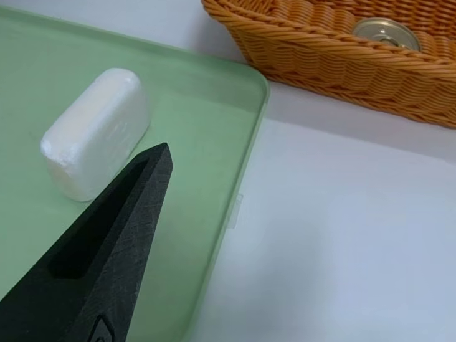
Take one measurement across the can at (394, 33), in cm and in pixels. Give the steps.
True span: about 5.9 cm
Edges: (356, 23), (417, 39)
Apparent span = sqrt((417 - 356)^2 + (39 - 23)^2) = 63 px
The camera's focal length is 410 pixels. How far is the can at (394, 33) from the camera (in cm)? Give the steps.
Distance = focal length * true span / apparent span = 410 * 5.9 / 63 = 38.4 cm
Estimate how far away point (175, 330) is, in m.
0.252
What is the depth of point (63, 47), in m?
0.375
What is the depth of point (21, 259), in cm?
26.3
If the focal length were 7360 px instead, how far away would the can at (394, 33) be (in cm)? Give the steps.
Distance = focal length * true span / apparent span = 7360 * 5.9 / 63 = 689.3 cm
